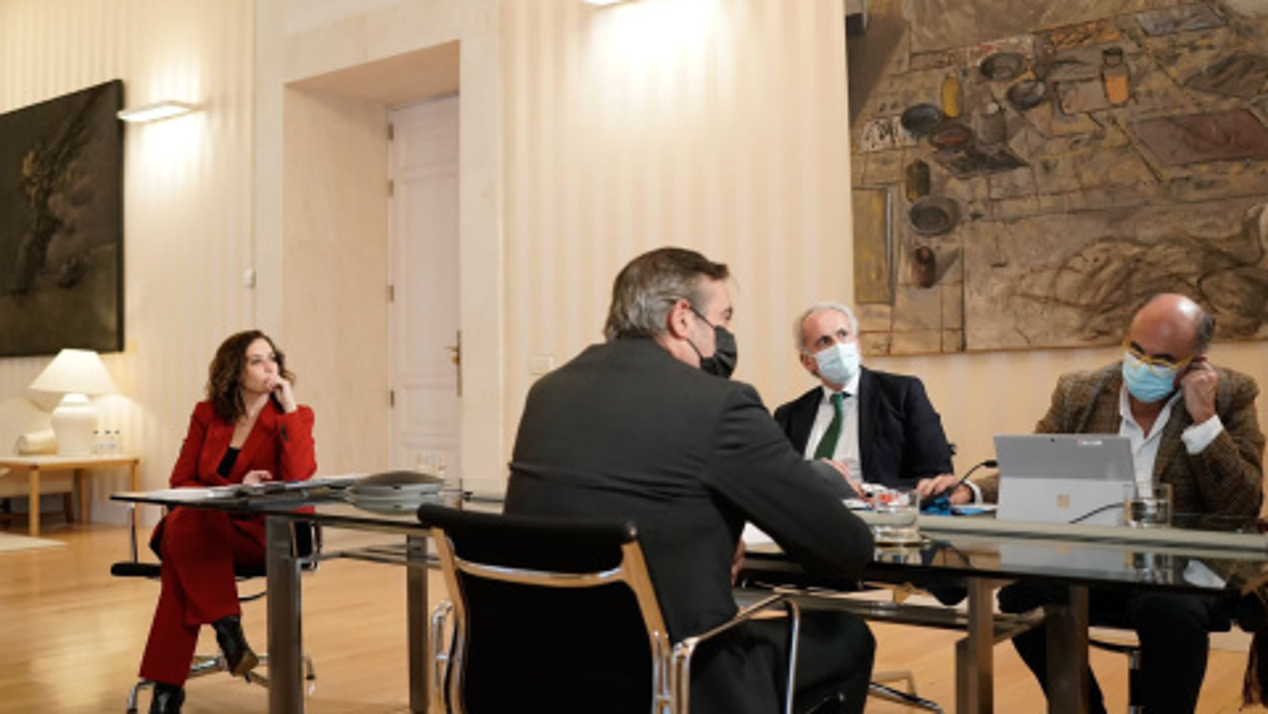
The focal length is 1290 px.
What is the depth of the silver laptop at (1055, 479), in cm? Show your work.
Endpoints: (996, 478), (1134, 477)
Physical size ≈ 27.5 cm
Size in the image = √((1134 − 996)² + (478 − 477)²) = 138 px
Distance from the camera = focal length × physical size / size in the image = 1290 × 27.5 / 138 = 257.1 cm
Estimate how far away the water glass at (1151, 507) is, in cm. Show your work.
Endpoints: (1125, 505), (1172, 505)
Physical size ≈ 9.1 cm
Size in the image = 1172 − 1125 = 47 px
Distance from the camera = focal length × physical size / size in the image = 1290 × 9.1 / 47 = 249.8 cm
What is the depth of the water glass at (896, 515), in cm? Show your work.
Endpoints: (895, 489), (895, 544)
Physical size ≈ 10.7 cm
Size in the image = 544 − 489 = 55 px
Distance from the camera = focal length × physical size / size in the image = 1290 × 10.7 / 55 = 251.0 cm
